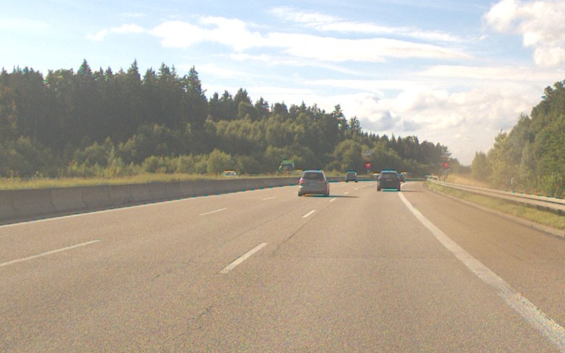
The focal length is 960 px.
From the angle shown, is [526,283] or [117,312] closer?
[117,312]

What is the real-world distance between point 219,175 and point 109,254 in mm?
56367

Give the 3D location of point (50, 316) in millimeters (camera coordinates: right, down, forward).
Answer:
(-2378, 1376, 10204)

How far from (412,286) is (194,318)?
375 cm

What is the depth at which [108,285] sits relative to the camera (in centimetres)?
1307

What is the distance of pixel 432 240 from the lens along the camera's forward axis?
2140 cm

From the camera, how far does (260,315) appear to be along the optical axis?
10143mm

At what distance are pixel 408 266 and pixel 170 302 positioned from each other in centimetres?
537

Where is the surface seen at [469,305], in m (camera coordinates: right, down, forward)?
(2.15, 1.43, 10.91)

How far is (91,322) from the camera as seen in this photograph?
32.5 feet

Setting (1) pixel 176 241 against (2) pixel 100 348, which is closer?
(2) pixel 100 348

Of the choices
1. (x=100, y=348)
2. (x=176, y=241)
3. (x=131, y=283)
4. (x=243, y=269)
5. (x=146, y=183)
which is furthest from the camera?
(x=146, y=183)

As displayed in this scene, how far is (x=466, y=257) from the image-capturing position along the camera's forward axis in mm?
17101

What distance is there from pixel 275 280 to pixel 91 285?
2.48 metres

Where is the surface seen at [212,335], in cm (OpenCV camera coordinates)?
(-64, 140, 894)

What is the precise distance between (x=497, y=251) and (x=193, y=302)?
907 cm

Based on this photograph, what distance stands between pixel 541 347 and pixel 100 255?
1069cm

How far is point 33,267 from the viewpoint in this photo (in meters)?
15.3

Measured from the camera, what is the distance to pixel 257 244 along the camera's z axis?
2000cm

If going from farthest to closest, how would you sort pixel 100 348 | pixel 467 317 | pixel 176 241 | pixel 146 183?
pixel 146 183 > pixel 176 241 > pixel 467 317 > pixel 100 348

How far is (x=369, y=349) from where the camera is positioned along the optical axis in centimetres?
826

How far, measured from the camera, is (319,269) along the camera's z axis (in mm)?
15005

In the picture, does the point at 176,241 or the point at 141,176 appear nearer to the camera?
the point at 176,241
